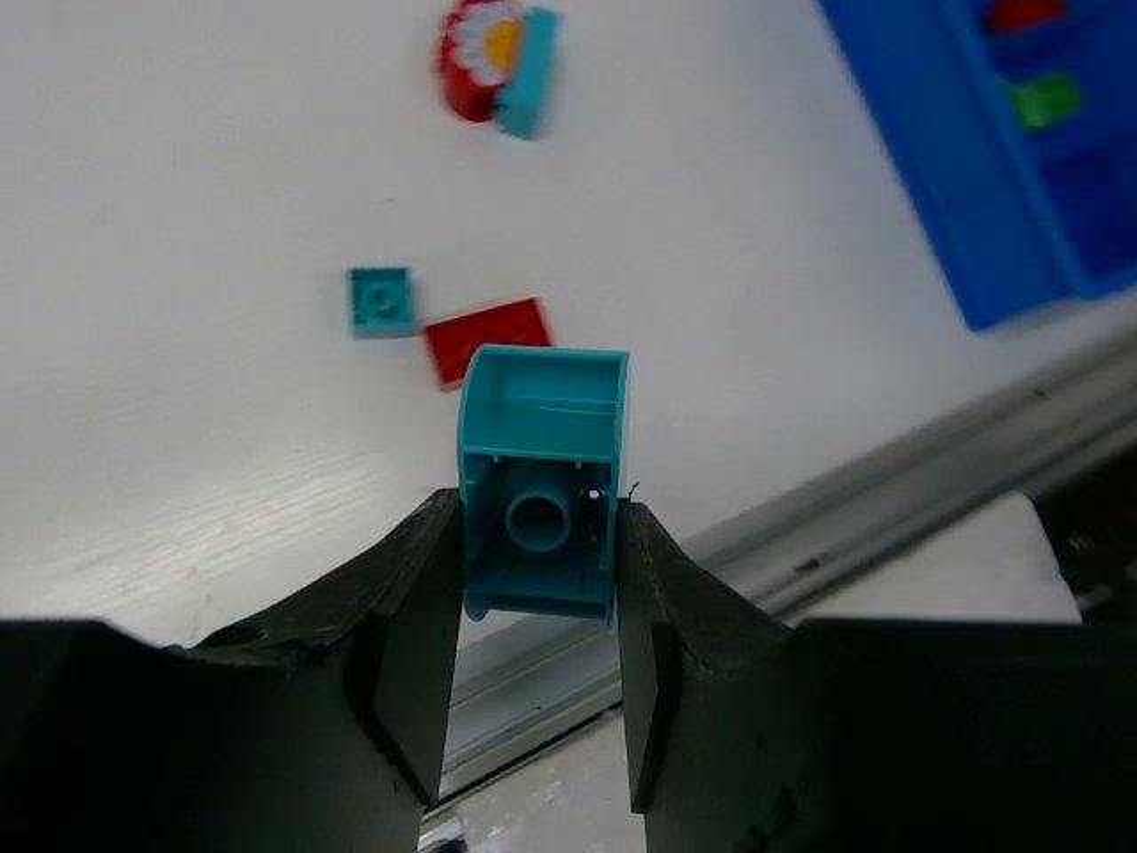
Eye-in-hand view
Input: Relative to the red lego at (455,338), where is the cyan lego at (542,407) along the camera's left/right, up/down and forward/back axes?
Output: 0.052 metres to the right, 0.043 metres down and 0.210 metres back
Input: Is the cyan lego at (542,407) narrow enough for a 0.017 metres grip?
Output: no
